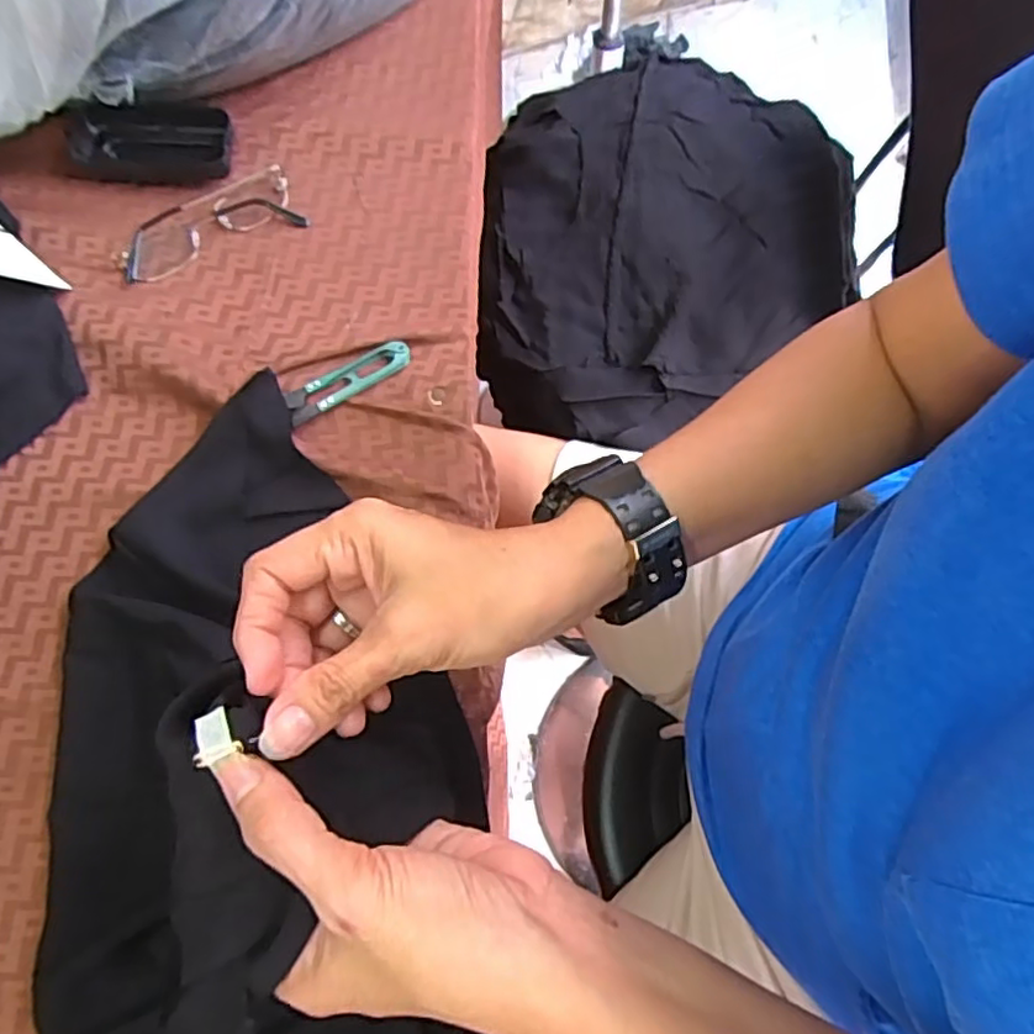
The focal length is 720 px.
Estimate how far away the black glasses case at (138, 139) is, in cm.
51.2
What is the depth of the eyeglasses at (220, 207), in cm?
49.6
